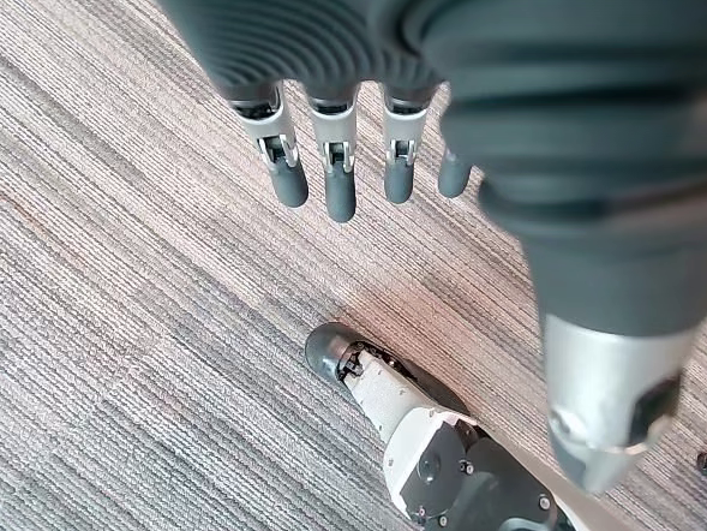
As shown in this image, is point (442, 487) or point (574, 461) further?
point (442, 487)

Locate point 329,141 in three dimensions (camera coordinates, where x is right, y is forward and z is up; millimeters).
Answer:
(-8, 129, 44)

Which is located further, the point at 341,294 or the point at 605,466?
the point at 341,294

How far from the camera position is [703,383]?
1.559ft

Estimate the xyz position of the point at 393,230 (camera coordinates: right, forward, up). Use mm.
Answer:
(53, 478, 47)

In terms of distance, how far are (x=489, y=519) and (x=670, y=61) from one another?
191 millimetres

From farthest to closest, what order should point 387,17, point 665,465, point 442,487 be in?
1. point 665,465
2. point 442,487
3. point 387,17

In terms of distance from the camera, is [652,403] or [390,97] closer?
[652,403]

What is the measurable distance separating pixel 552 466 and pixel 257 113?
50.0 centimetres

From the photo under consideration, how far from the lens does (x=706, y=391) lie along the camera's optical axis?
473 mm

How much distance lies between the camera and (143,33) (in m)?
0.499

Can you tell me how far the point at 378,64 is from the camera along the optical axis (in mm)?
73

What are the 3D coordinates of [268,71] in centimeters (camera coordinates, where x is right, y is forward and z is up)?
(-1.9, 8.2, 4.3)

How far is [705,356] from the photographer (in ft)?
1.592

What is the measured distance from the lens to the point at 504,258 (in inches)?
18.95

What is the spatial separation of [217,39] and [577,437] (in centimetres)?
10.2

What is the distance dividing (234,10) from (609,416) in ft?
0.316

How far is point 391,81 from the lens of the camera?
79 millimetres

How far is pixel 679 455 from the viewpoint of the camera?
0.447 m

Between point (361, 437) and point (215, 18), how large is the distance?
44.1cm

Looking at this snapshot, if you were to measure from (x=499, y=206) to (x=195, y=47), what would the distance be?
0.068 m

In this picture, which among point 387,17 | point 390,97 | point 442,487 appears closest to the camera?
point 387,17

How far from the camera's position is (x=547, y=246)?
0.178 feet
